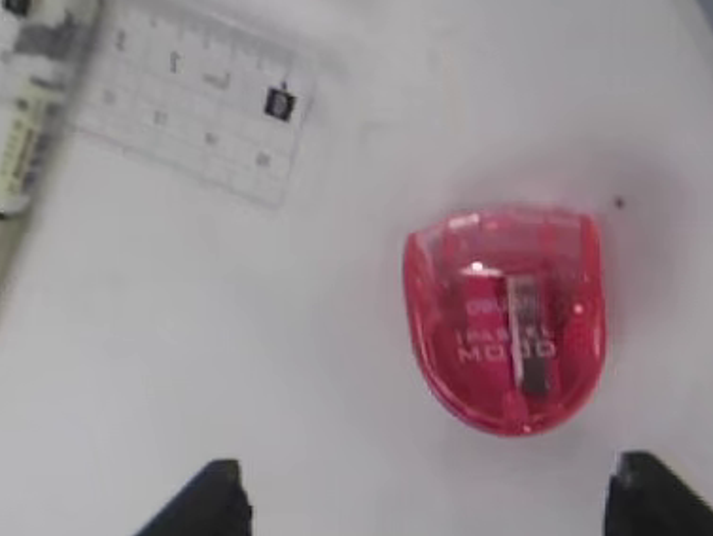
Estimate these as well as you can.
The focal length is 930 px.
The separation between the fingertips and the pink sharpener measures 55 mm.
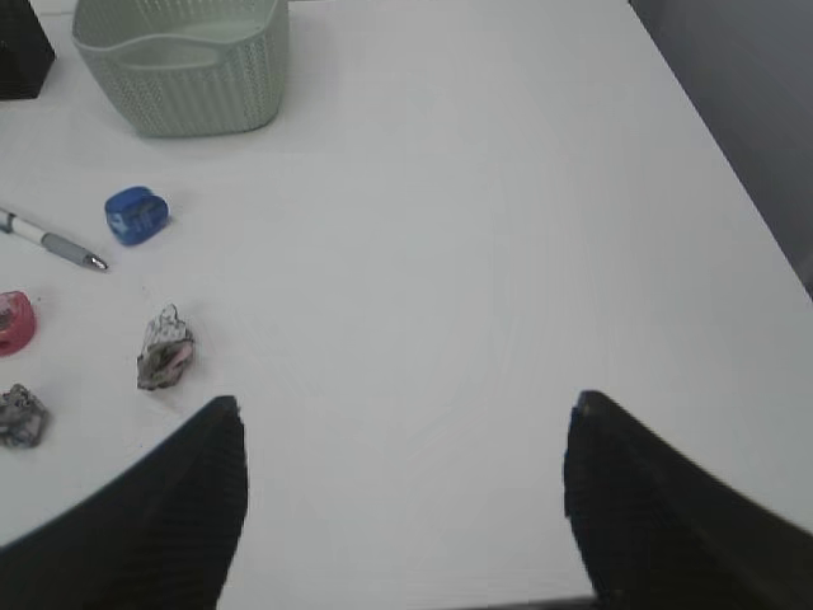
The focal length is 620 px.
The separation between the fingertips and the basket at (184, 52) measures 411 mm.
